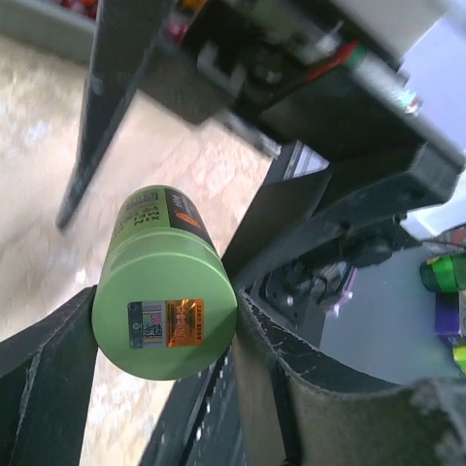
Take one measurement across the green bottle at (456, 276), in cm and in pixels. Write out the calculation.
Actual size: about 6.4 cm
Edges: (454, 255), (458, 290)
Size in pixels = sqrt((458 - 454)^2 + (290 - 255)^2) = 35 px
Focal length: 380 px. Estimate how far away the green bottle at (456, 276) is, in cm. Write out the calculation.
Depth = focal length * actual size / size in pixels = 380 * 6.4 / 35 = 69.5 cm
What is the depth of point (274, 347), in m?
0.09
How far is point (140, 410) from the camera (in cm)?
30.7
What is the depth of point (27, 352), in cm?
8.4
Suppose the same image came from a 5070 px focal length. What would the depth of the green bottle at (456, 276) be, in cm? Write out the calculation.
Depth = focal length * actual size / size in pixels = 5070 * 6.4 / 35 = 927.1 cm
